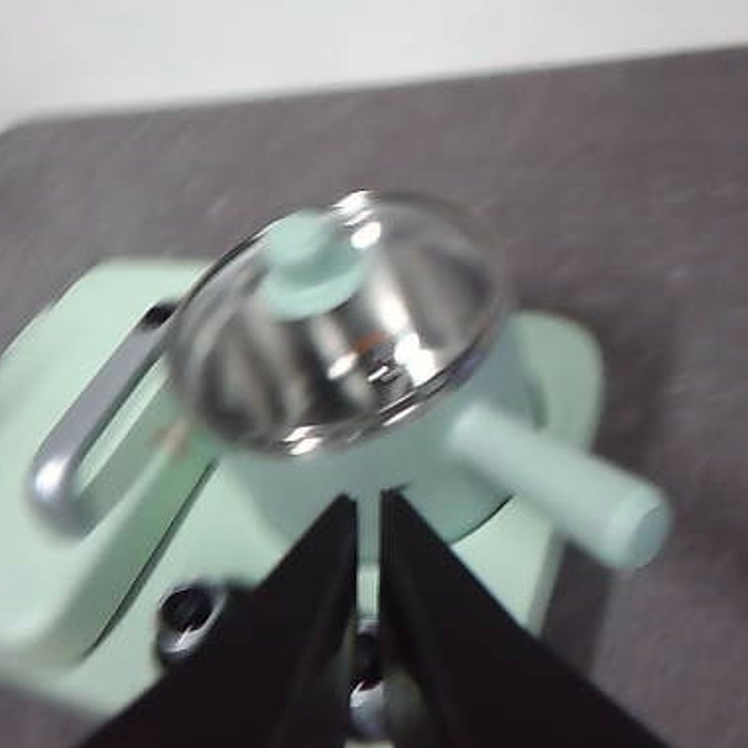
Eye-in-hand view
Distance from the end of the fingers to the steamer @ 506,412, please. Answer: Distance is 25.3 cm.
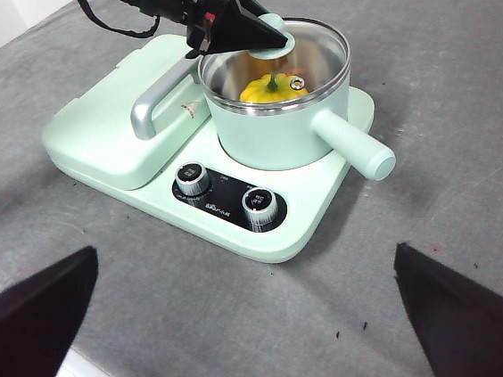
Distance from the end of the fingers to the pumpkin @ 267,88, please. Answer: Distance is 33.3 cm.
